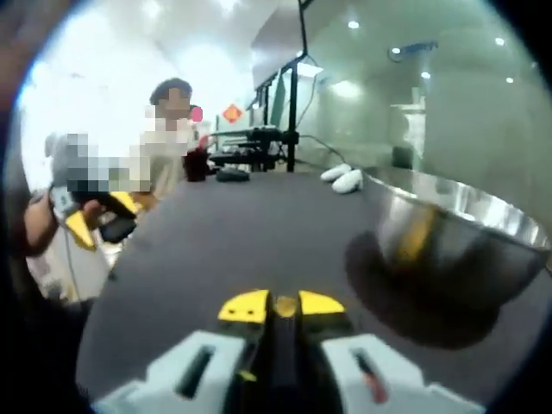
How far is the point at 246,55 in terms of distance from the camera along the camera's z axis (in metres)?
2.408

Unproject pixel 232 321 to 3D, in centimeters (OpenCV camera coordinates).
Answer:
(-2.3, 5.1, 6.8)

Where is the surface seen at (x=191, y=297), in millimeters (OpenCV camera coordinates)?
(-71, 69, 117)

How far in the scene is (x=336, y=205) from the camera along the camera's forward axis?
0.337 metres

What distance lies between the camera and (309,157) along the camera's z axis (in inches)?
49.18

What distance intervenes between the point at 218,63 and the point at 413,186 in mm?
3669

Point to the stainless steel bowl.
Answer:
(457, 241)

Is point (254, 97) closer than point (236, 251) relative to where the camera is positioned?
No

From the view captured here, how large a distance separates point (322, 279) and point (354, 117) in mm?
842

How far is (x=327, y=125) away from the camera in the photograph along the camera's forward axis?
3.212 ft

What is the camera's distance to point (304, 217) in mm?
275

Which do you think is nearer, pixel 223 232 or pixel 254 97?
pixel 223 232

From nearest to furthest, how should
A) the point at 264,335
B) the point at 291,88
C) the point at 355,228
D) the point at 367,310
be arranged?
the point at 264,335, the point at 367,310, the point at 355,228, the point at 291,88

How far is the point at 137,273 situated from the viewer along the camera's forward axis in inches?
4.94

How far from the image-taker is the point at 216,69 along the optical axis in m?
2.408

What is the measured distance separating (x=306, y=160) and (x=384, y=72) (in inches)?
33.74

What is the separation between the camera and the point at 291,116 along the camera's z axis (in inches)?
30.93

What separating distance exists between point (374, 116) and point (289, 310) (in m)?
0.792

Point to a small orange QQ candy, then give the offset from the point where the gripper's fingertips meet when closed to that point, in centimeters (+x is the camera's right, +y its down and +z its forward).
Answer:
(285,304), offset (-1.0, 1.5, -0.7)

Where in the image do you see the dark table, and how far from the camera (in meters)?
(216, 233), 0.217 meters
